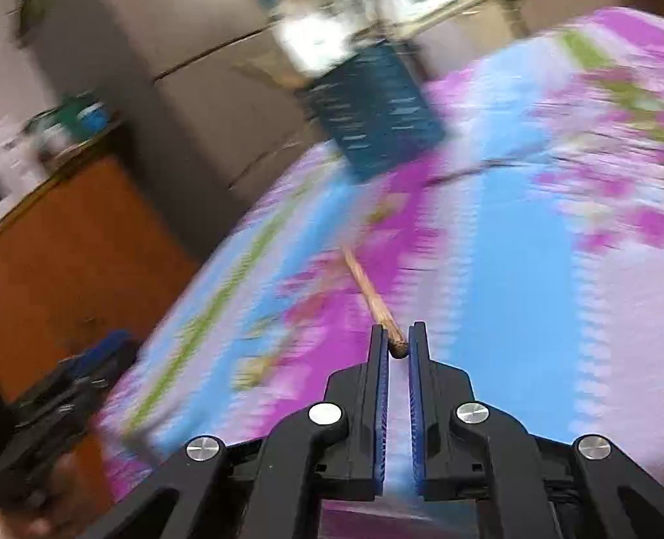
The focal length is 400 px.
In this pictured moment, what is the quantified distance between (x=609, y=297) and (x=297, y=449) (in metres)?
0.15

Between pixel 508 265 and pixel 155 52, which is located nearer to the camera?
pixel 508 265

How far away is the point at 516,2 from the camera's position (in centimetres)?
114.7

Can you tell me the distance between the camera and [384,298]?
262 mm

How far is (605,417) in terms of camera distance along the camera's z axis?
10.9 centimetres

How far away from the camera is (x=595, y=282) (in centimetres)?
15.5

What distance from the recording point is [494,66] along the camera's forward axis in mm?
571

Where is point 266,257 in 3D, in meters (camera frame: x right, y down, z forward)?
(-0.082, -0.014, 0.493)

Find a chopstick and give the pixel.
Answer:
[373,295]

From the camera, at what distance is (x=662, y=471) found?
0.08m

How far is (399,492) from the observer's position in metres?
0.15

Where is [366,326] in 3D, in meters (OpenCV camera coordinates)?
(0.021, 0.037, 0.252)

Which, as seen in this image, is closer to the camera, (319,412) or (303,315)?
(319,412)

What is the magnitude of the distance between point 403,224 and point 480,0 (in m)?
2.89

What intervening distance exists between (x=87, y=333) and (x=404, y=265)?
0.89 meters

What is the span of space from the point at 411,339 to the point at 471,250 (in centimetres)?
14.0

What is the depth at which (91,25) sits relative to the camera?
0.83 metres

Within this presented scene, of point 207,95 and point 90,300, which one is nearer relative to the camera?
point 90,300
